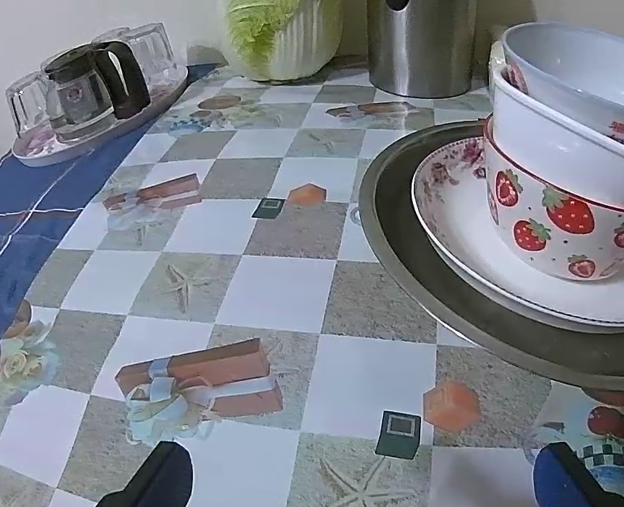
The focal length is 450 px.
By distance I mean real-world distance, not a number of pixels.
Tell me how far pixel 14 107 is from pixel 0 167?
0.09 metres

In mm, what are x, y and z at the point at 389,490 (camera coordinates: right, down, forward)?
(35, 109, 182)

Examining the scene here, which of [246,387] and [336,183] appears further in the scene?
[336,183]

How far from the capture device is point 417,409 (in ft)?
0.69

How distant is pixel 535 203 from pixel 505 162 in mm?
24

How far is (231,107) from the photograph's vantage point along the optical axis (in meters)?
0.50

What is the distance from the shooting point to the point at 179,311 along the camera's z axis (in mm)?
277

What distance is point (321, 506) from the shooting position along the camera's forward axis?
0.18m

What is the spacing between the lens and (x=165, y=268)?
0.31 meters

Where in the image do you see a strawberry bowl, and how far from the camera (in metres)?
(572,225), 0.178 metres

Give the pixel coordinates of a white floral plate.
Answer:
(449, 204)

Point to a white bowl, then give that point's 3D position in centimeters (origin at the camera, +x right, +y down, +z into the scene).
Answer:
[579, 153], at (10.9, -4.6, 15.8)

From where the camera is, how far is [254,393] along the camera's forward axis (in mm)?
228

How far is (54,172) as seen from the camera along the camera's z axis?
17.98 inches

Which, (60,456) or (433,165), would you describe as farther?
(433,165)

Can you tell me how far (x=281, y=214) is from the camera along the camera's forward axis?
0.34 metres

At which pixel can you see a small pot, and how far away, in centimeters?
[95,102], 48.6 centimeters

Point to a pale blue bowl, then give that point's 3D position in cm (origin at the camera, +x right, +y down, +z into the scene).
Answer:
(615, 81), at (16.8, -10.8, 19.8)

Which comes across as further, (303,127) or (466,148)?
(303,127)

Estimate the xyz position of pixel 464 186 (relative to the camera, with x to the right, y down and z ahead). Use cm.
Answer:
(10.0, -4.7, 28.2)

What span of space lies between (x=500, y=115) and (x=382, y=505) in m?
0.19

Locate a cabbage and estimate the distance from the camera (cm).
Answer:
(283, 1), 43.8 cm

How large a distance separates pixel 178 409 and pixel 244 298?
0.08 meters
